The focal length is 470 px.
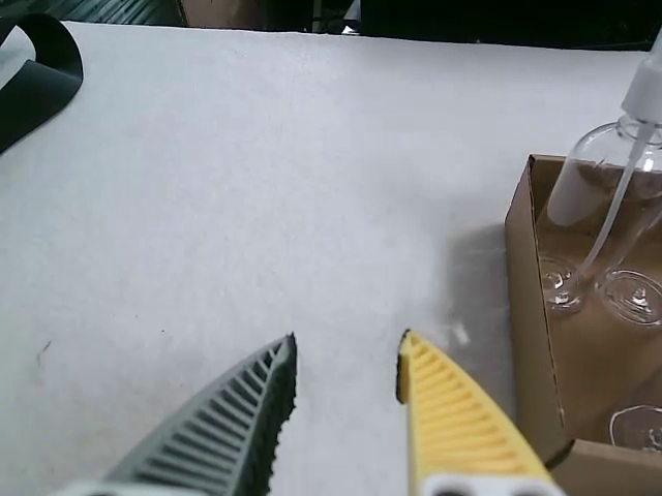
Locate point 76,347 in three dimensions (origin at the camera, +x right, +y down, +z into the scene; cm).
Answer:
(-12.8, 4.9, 23.4)

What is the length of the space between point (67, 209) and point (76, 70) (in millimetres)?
174

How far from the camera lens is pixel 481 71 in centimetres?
39.0

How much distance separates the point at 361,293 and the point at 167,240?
0.121m

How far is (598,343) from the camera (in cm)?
23.1

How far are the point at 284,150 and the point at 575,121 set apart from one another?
0.214 meters

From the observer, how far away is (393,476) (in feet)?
0.634

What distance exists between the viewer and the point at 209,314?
244 mm

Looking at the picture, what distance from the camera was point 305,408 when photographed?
8.33 inches

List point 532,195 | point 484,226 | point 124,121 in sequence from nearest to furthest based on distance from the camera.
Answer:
point 532,195, point 484,226, point 124,121

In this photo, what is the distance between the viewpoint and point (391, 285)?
25.3 cm

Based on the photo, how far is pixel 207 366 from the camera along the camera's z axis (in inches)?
8.88

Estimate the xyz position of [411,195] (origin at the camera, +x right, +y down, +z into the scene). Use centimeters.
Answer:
(5.1, -3.4, 29.8)

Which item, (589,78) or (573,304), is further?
(589,78)

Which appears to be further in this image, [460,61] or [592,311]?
[460,61]

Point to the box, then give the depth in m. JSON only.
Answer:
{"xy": [528, 311], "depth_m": 0.207}

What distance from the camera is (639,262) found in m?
0.255

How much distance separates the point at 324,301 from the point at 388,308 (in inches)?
1.34
